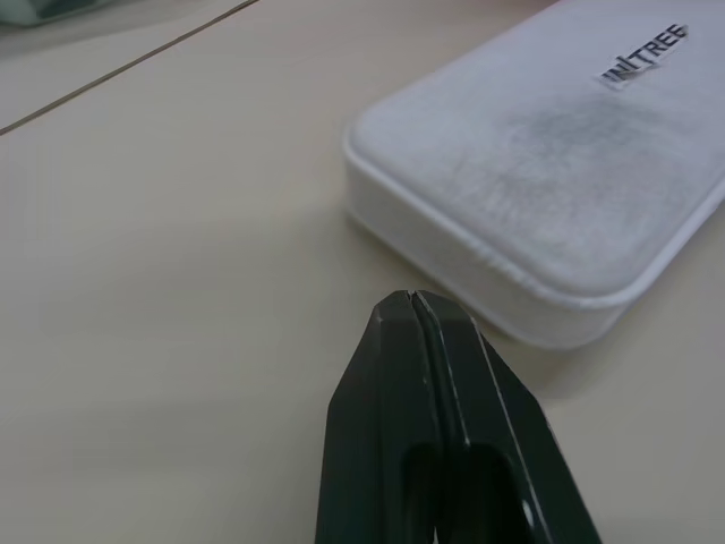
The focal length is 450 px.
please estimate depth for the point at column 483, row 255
About 10.4 centimeters.
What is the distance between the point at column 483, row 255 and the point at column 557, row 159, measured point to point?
About 3.1 centimeters.
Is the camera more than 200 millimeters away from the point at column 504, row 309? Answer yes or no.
No.
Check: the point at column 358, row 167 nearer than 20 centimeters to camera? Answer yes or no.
Yes.
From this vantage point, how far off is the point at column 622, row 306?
About 10.0 centimeters.
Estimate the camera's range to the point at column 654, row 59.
About 13.5 centimeters.
